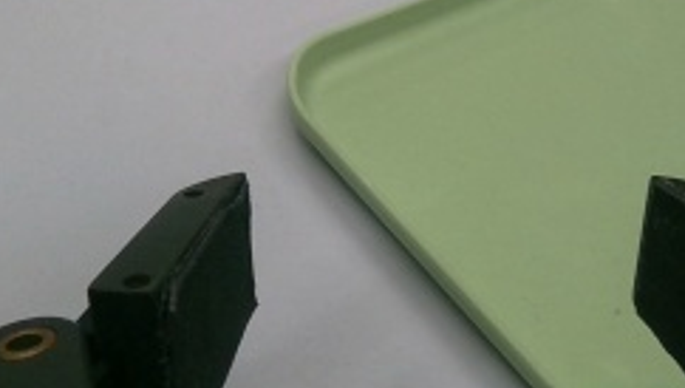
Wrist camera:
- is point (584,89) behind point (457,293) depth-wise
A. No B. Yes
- B
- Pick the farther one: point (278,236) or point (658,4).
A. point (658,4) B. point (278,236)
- A
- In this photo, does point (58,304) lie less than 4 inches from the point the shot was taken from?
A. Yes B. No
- B
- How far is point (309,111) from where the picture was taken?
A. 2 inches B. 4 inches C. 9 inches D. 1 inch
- C
